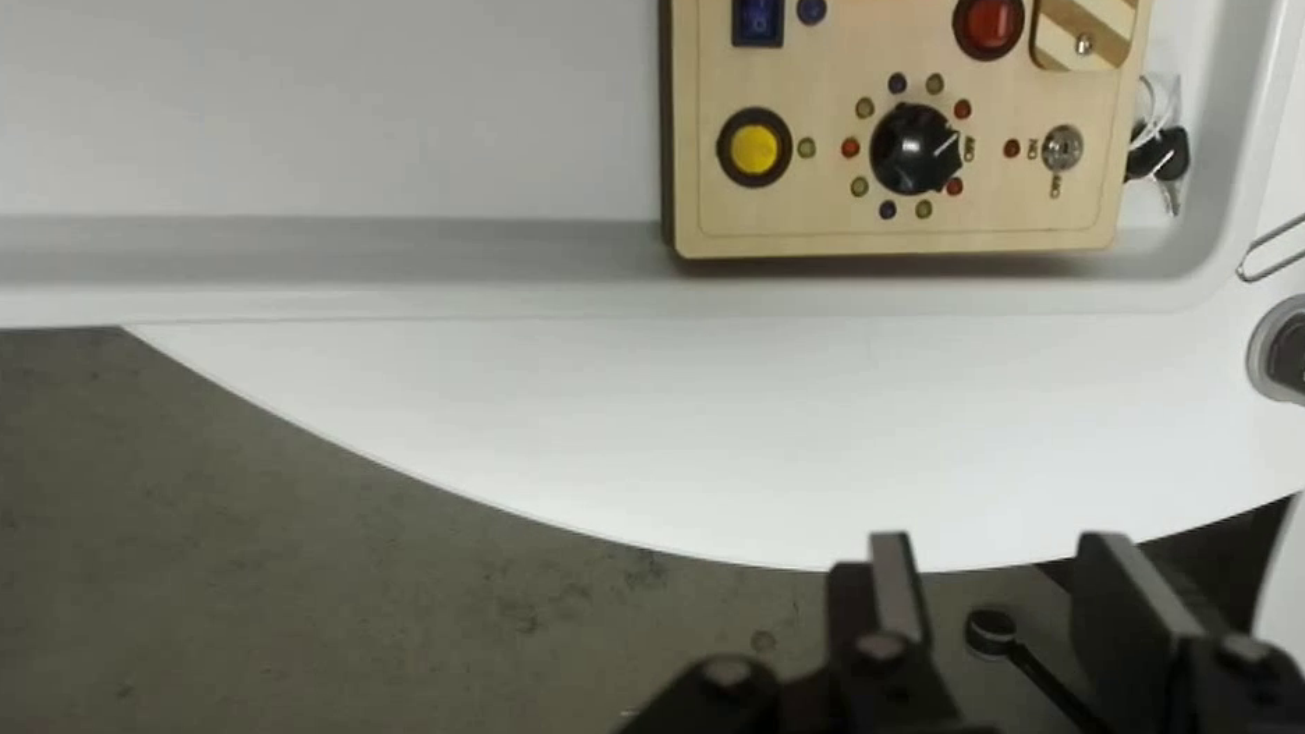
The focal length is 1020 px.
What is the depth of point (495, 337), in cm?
33.6
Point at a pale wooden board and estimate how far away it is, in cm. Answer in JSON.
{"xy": [883, 35], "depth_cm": 30.0}
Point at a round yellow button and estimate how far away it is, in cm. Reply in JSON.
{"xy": [754, 153], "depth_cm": 30.6}
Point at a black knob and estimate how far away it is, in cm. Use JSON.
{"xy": [914, 146], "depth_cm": 31.0}
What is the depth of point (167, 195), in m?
0.294
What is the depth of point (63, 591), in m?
1.010
